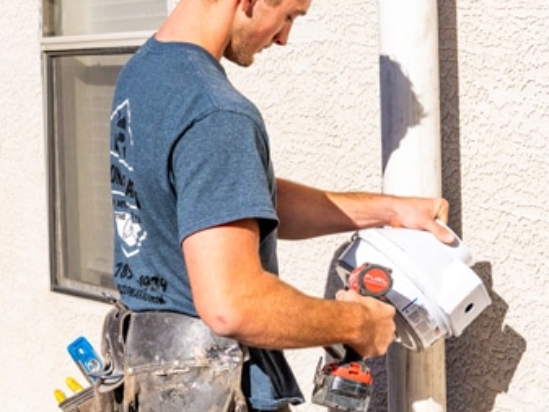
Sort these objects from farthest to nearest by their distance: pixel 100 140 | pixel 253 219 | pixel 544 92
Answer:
pixel 100 140 > pixel 544 92 > pixel 253 219

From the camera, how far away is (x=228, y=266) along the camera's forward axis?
2.27 meters

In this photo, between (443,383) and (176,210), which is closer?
(176,210)

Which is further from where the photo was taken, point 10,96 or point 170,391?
point 10,96

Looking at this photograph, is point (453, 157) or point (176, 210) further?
point (453, 157)

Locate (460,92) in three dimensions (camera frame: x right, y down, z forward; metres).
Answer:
(0.44, -0.27, 2.96)

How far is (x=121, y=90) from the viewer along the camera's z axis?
2619mm

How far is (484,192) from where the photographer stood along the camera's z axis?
2.93 metres

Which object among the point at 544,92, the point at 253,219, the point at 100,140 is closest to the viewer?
the point at 253,219

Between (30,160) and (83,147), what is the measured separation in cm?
28

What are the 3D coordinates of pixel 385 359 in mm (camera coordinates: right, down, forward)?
(291, 403, 3236)

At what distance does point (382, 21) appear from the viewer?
2957mm

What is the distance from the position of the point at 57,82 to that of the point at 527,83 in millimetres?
2403

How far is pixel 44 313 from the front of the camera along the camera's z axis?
4.80m

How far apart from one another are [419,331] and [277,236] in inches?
17.2

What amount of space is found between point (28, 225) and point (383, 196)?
2.38 metres

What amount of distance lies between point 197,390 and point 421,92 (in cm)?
87

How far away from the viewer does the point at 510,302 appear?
114 inches

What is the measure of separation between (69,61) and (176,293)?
2.30 meters

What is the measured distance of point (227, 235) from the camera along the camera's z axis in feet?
7.46

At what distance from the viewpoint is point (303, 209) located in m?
2.93

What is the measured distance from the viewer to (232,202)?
227cm

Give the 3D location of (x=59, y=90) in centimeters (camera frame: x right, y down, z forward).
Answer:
(-83, -45, 474)
